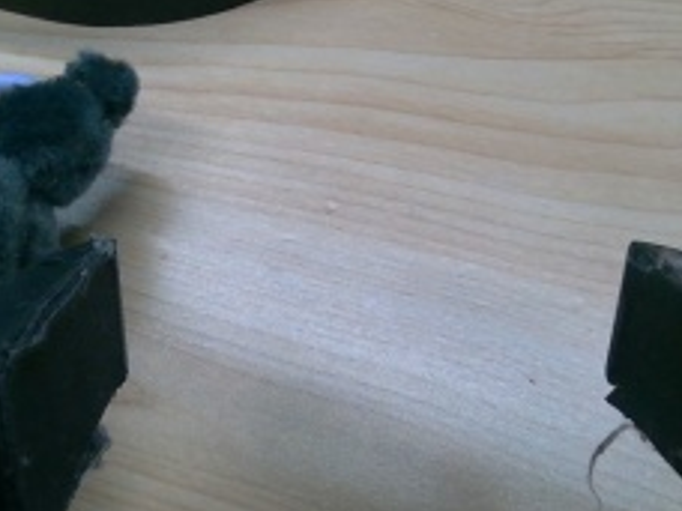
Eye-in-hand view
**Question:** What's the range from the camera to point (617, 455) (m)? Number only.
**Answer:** 0.131

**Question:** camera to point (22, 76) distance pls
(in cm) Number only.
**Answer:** 16.9

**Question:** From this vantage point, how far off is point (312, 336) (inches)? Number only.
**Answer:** 5.5

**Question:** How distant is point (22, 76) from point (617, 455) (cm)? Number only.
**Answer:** 16.9

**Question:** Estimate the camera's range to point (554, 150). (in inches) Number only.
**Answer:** 6.7

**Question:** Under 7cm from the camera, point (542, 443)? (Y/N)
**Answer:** N

